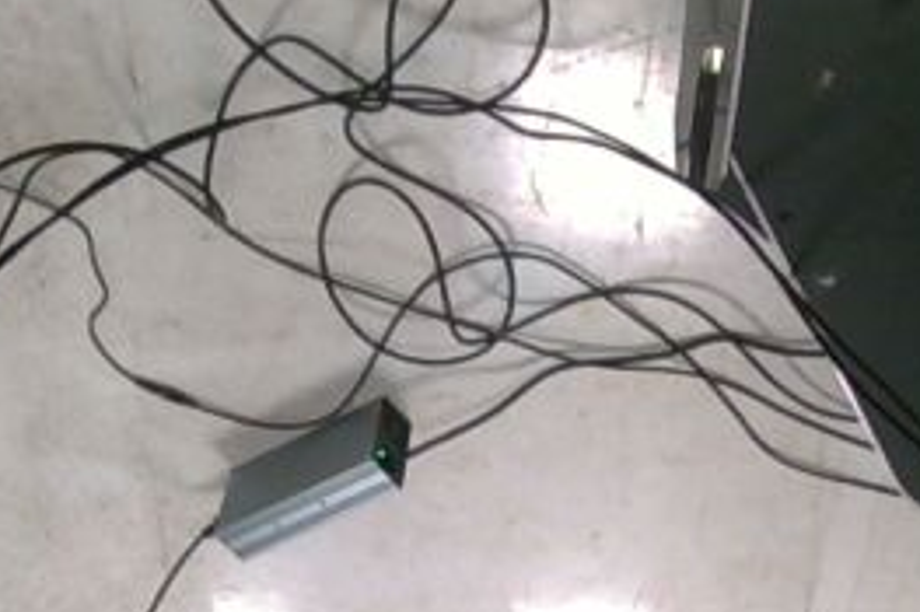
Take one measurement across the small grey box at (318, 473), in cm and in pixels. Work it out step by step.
Real size ≈ 20.7 cm
Edges: (221, 518), (406, 434)
Size in the image = √((406 − 221)² + (518 − 434)²) = 203 px
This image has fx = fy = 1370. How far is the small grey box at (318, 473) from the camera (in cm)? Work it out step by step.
Depth = focal length × real size ÷ size in the image = 1370 × 20.7 ÷ 203 = 139.7 cm
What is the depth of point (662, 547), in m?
1.529
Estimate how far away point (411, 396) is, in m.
1.395
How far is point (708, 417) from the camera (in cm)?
140.4
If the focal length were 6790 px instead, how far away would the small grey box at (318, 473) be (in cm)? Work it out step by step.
Depth = focal length × real size ÷ size in the image = 6790 × 20.7 ÷ 203 = 692.4 cm
